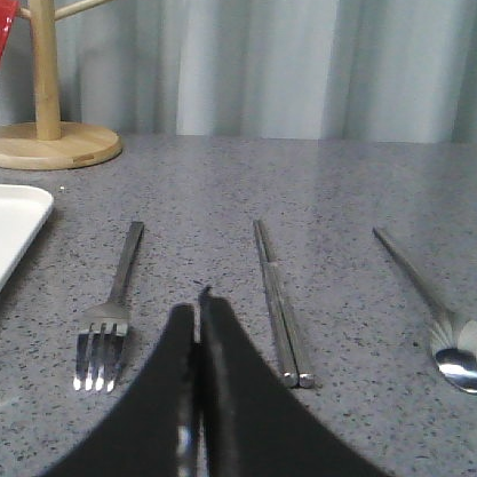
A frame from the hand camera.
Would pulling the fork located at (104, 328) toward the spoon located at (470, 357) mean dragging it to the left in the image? No.
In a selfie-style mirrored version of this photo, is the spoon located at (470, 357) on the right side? No.
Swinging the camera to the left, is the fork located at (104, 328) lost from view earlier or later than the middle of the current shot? Later.
